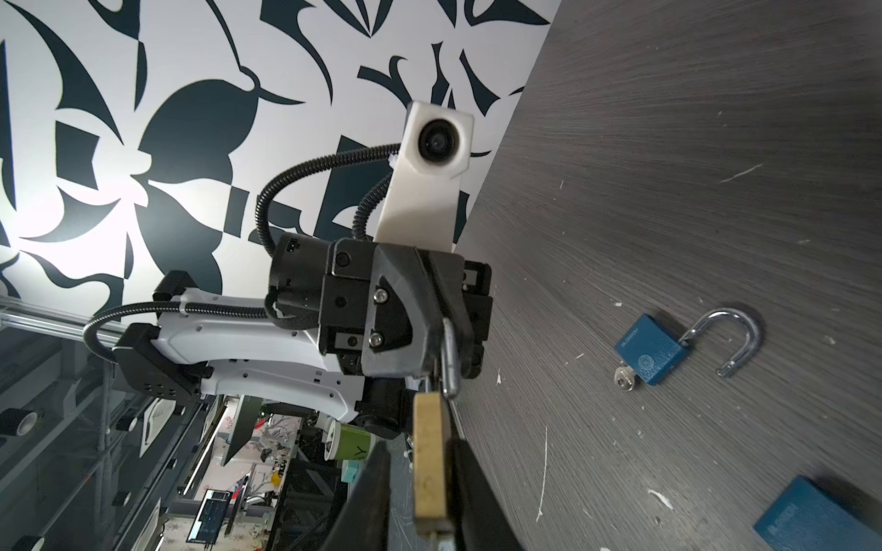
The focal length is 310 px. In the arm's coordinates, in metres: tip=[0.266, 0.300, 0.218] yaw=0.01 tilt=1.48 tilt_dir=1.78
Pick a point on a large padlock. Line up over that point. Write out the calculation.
Large padlock: pixel (650, 351)
Where the gripper would land: (776, 533)
Error right in the picture ~ 0.001 m
Error up in the picture ~ 0.099 m
Picture right, in the arm's axes = (cos(yaw), sin(yaw)) = (cos(0.01), sin(0.01)) = (1.000, 0.010)
Picture up, in the arm's axes = (-sin(yaw), cos(yaw)) = (-0.010, 1.000)
Move = error right * picture right + error up * picture up = 0.001 * (1.000, 0.010) + 0.099 * (-0.010, 1.000) = (0.000, 0.099) m
Target = tip + move = (0.266, 0.300) + (0.000, 0.099) = (0.266, 0.399) m
Length of the move = sqrt(0.000**2 + 0.099**2) = 0.099 m
Lined up before moving (within 0.02 m)? 0.099 >= 0.02, so no
